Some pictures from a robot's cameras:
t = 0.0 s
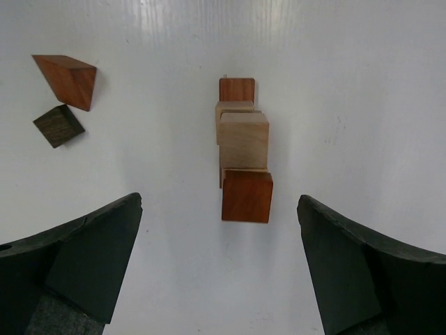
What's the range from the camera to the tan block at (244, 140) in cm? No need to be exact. 17
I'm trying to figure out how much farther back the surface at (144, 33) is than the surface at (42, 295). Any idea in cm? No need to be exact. 15
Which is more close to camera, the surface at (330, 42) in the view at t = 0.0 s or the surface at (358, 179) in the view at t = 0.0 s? surface at (330, 42) in the view at t = 0.0 s
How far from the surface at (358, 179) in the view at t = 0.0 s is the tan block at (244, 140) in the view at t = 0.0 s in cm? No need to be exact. 16
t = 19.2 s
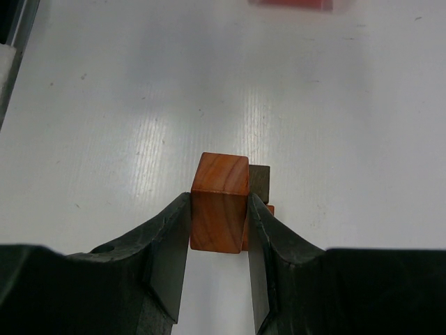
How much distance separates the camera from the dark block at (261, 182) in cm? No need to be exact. 22
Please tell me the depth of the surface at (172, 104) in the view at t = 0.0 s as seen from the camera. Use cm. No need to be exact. 25
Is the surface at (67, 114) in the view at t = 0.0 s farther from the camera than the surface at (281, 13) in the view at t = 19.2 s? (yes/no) No.
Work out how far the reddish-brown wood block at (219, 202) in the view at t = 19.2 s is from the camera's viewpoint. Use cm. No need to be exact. 14
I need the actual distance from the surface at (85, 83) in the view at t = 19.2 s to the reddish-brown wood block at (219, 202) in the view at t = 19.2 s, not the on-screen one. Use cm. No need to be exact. 30
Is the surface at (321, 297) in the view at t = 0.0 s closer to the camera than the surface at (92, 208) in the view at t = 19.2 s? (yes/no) Yes.
